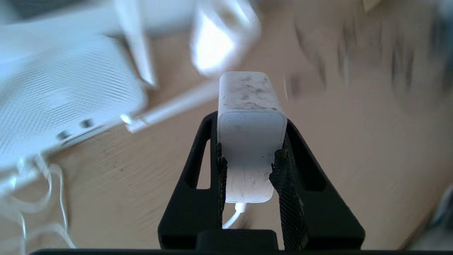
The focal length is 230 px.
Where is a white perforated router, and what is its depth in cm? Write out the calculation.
Pixel: (69, 87)
Edge pixels: (43, 52), (76, 142)
Span in the image = sqrt((76 - 43)^2 + (142 - 52)^2) = 96 px
Physical span: about 13.1 cm
Depth = focal length * physical span / span in the image = 230 * 13.1 / 96 = 31.4 cm
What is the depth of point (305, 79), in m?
0.49
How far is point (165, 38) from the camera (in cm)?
41.0
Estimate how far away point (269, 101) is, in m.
0.10
